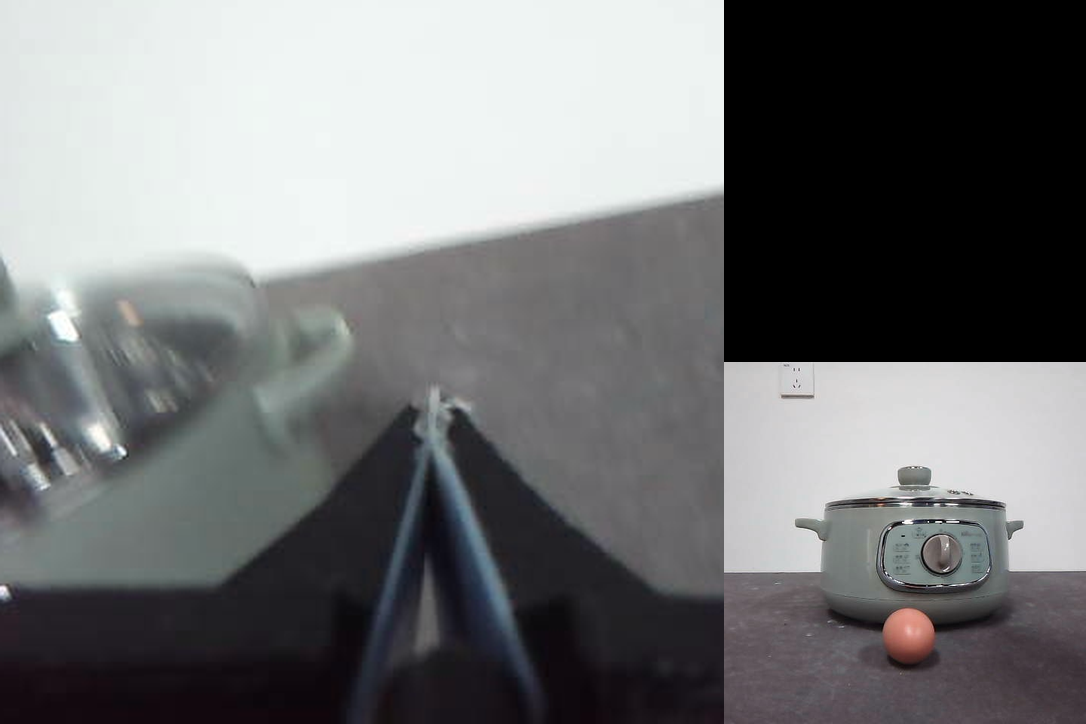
<question>in gripper frame, up/down to the pot @ [193, 512]?
1. 13.3 cm down
2. 13.3 cm up</question>
<answer>1</answer>
<question>In the left-right direction, how far is the pot @ [193, 512] from the fingers?
1. 9.0 cm left
2. 9.0 cm right</question>
<answer>1</answer>
<question>How far in front of the tool tip does the pot @ [193, 512] sit along the approach axis, ignoring sideways offset?
1. 15.1 cm
2. 31.7 cm</question>
<answer>1</answer>
